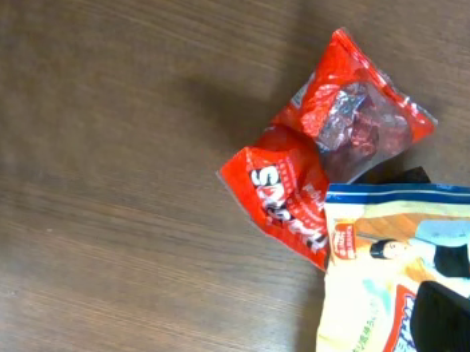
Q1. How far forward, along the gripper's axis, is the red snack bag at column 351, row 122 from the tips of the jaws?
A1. About 22.5cm.

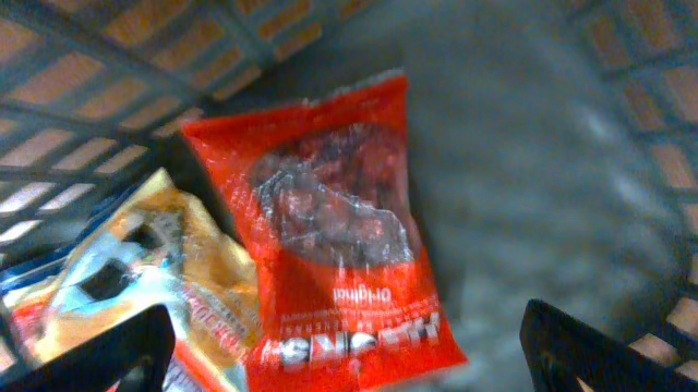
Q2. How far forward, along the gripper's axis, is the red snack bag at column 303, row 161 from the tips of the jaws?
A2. About 9.6cm.

